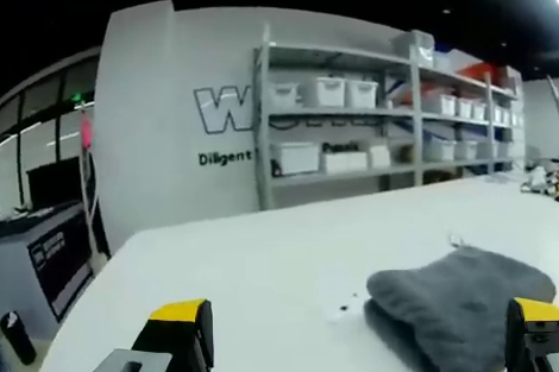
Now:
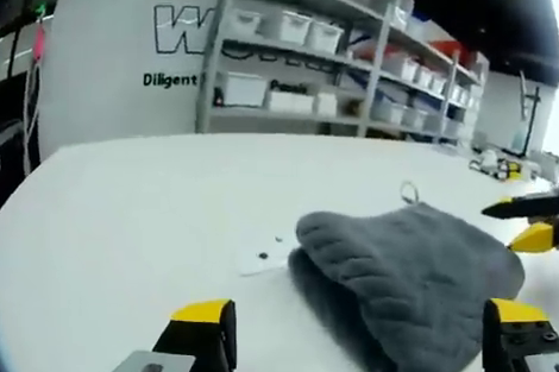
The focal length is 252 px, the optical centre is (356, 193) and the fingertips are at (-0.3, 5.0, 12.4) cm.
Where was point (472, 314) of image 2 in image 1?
[501, 330]
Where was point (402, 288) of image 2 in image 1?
[444, 316]
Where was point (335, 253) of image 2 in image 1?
[395, 299]
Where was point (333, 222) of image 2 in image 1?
[391, 277]
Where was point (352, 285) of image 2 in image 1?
[409, 319]
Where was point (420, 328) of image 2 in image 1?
[457, 343]
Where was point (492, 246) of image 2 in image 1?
[525, 272]
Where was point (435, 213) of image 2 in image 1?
[477, 253]
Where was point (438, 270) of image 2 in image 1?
[475, 299]
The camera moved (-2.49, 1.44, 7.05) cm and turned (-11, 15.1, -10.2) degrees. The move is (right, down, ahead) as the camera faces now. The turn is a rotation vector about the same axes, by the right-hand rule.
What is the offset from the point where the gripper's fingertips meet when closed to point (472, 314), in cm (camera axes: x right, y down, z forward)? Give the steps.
Match in image 1: (501, 330)
Lens distortion: too large to triangulate
Estimated depth ≈ 14.7 cm
Right of the camera ≈ 8.1 cm
Down from the camera ≈ 8.4 cm
Offset = (right, down, depth) - fingertips = (8.1, 8.4, 14.7) - (-0.3, 5.0, 12.4) = (8.4, 3.4, 2.3) cm
Would the fingertips close on that exact spot? no
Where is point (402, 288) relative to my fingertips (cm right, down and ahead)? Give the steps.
Match in image 1: (444, 316)
Lens distortion: too large to triangulate
Estimated depth ≈ 14.6 cm
Right of the camera ≈ 2.8 cm
Down from the camera ≈ 5.9 cm
Offset = (right, down, depth) - fingertips = (2.8, 5.9, 14.6) - (-0.3, 5.0, 12.4) = (3.1, 0.9, 2.2) cm
Would the fingertips close on that exact spot? no
